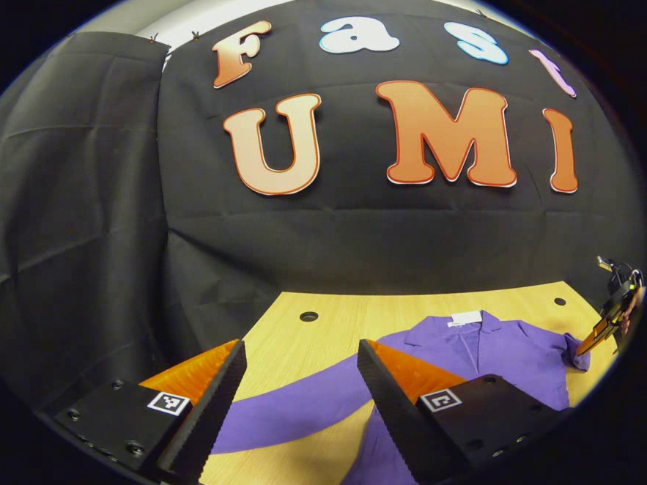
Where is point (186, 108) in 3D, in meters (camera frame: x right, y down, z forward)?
(-0.497, -0.579, 0.631)

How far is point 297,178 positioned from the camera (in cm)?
67.4

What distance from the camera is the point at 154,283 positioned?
695 mm

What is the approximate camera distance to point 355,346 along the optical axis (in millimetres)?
556

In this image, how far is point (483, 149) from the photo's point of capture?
0.490 metres

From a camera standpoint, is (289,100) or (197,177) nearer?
(289,100)

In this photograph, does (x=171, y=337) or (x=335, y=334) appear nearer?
(x=335, y=334)

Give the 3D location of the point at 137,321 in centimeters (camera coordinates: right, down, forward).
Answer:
(-64.3, 31.8, 58.4)

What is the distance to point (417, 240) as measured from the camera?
2.212 feet

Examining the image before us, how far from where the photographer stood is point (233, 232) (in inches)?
31.16

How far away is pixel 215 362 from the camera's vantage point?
4.21 inches

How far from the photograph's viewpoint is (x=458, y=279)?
71.6 cm

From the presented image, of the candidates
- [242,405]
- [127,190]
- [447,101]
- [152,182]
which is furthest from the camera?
[152,182]

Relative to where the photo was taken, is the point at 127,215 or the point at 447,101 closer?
the point at 447,101

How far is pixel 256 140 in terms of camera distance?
66.0 centimetres

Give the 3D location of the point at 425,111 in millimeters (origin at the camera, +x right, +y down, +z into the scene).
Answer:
(288, -400, 501)

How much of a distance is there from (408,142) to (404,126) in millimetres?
53

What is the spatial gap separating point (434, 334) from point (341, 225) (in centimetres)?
45.4

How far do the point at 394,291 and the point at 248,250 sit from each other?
1.809ft

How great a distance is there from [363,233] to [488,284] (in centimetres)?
53.4

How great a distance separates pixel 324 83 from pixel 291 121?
0.174 metres

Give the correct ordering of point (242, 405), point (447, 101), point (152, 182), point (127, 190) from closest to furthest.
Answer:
point (242, 405) < point (447, 101) < point (127, 190) < point (152, 182)

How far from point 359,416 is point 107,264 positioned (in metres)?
0.808
